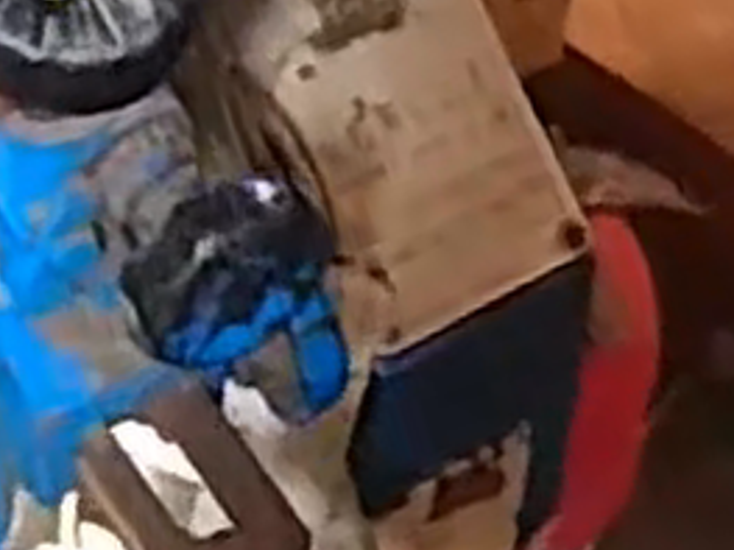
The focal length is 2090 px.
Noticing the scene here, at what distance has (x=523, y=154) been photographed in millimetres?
958

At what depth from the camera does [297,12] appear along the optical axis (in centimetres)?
88.4

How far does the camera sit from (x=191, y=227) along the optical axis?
51.3cm

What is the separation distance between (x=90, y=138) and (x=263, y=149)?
34.6 centimetres

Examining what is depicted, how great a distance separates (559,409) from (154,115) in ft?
1.71

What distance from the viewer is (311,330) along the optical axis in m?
0.62

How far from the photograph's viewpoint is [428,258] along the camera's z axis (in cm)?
92.6

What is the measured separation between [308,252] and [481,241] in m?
0.41

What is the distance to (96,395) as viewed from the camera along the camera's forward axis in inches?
22.75

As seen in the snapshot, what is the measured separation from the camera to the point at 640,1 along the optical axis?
1.85m

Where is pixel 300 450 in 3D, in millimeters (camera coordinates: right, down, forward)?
(-27, 71, 845)

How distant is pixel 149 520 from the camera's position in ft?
1.87

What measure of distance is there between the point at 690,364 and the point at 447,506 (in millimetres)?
760

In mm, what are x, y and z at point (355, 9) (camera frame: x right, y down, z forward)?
(-5, -118, 928)

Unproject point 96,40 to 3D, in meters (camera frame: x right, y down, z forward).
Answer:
(-0.058, -0.051, 0.450)

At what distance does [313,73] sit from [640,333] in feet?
2.15

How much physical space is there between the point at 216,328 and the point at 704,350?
1.23m

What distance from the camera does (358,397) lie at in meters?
0.89
